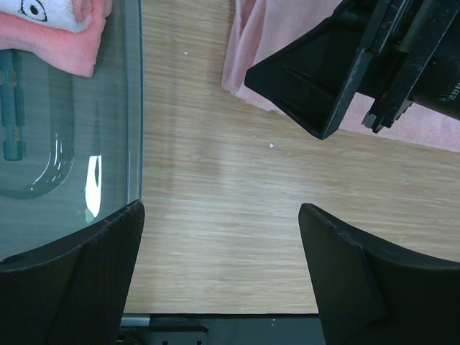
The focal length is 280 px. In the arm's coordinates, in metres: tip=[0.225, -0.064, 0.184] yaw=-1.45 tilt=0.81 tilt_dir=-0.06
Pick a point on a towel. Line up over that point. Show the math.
Towel: pixel (267, 25)
Where the gripper would land: (197, 176)
Gap right in the image ≈ 0.078 m
Gap up in the image ≈ 0.167 m
Image right, in the arm's axes = (cos(yaw), sin(yaw)) = (cos(-1.45), sin(-1.45)) = (0.121, -0.993)
Image up, in the arm's axes = (-sin(yaw), cos(yaw)) = (0.993, 0.121)
Move = gap right · image right + gap up · image up = 0.078 · (0.121, -0.993) + 0.167 · (0.993, 0.121) = (0.175, -0.057) m
Target = tip + move = (0.225, -0.064) + (0.175, -0.057) = (0.400, -0.121) m
Distance to move = √(0.175² + (-0.057)²) = 0.184 m
Lined up before the move (within 0.02 m)? 0.184 ≥ 0.02, so no
